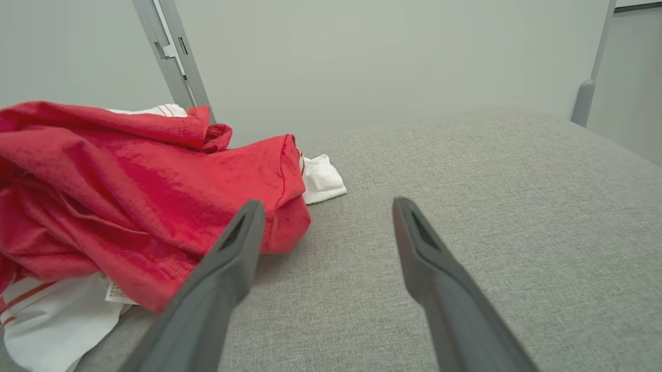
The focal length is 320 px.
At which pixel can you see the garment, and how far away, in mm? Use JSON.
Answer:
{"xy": [115, 197], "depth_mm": 188}

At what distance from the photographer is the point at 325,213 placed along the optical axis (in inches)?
11.61

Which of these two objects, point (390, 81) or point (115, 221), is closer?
point (115, 221)

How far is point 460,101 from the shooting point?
0.80 metres

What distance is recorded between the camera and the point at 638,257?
22.2 centimetres

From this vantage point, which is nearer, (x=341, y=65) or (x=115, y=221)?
(x=115, y=221)

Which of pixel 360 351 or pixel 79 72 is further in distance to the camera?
pixel 79 72

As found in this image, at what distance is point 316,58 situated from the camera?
0.70m

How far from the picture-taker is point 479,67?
758 mm

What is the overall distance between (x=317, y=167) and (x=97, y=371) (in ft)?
0.85

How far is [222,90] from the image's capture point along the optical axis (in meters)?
0.71

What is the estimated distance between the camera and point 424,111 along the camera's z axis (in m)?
0.80

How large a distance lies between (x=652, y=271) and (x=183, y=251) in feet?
1.01

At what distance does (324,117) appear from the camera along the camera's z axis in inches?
30.45

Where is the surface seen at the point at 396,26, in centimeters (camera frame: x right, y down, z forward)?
(13.8, -34.0, 68.8)

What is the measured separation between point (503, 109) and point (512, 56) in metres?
0.39

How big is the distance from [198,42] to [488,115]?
22.45 inches

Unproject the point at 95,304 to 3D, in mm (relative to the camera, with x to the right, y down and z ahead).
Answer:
(-172, 87, 224)
